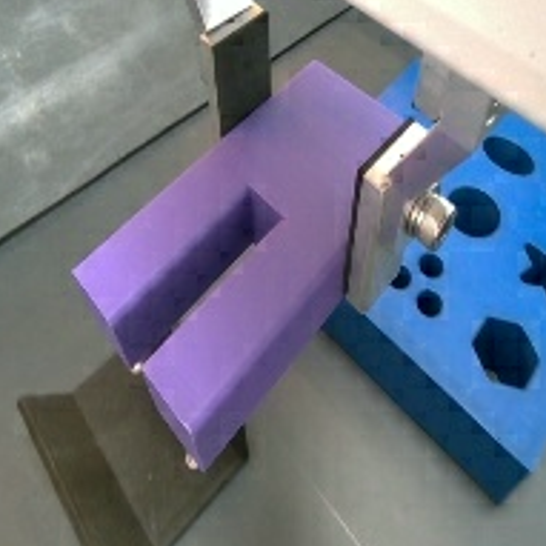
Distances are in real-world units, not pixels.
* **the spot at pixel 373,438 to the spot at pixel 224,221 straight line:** 9.0 in
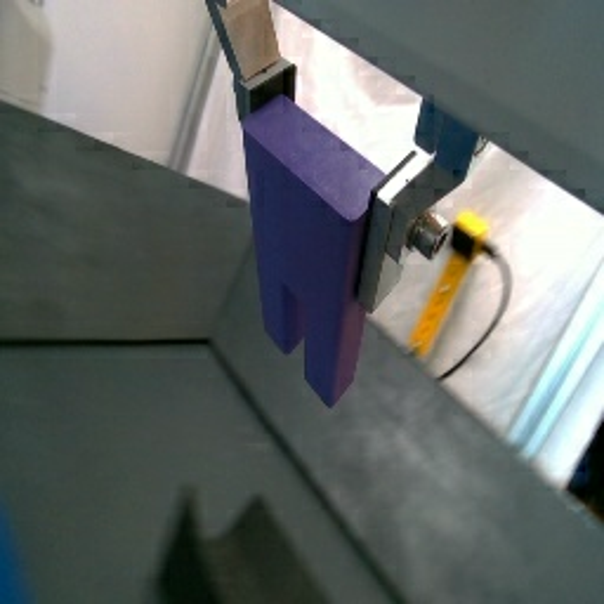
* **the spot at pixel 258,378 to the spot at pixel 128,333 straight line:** 7.4 in
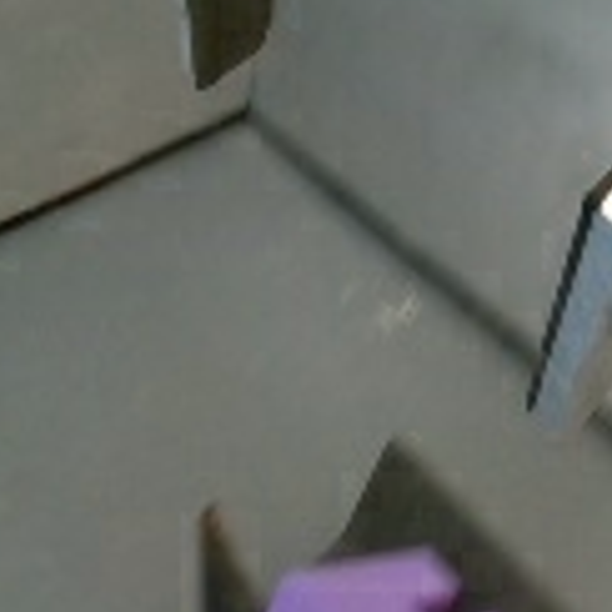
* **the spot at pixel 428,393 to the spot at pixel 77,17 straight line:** 10.8 in
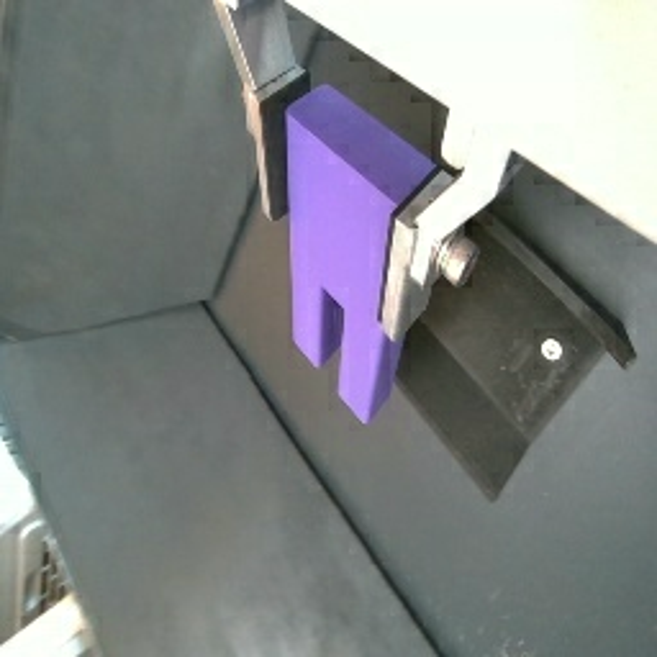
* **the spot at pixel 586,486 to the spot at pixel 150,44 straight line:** 15.5 in
